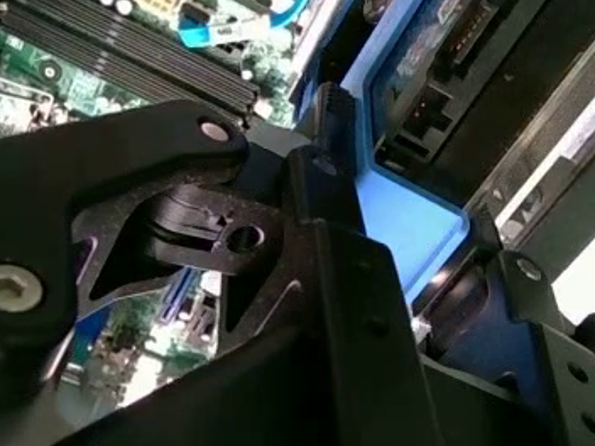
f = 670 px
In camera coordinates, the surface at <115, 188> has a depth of 9.0 cm.
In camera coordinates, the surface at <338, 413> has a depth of 6.9 cm.
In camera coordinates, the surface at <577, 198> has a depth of 19.2 cm.
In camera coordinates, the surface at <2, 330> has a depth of 6.5 cm.
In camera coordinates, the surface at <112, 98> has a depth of 36.0 cm.
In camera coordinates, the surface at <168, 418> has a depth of 6.9 cm.
